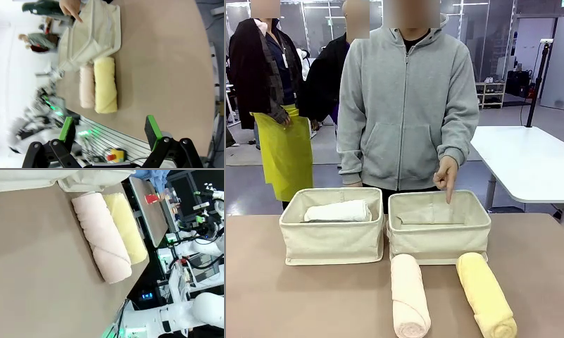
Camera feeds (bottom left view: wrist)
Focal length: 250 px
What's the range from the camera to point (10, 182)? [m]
0.356m
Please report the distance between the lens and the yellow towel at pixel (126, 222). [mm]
711mm
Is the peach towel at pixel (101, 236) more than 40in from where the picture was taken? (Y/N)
N
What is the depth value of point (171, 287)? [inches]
83.2in
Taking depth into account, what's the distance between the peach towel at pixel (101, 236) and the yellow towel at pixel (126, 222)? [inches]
6.8in
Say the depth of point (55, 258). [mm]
439mm
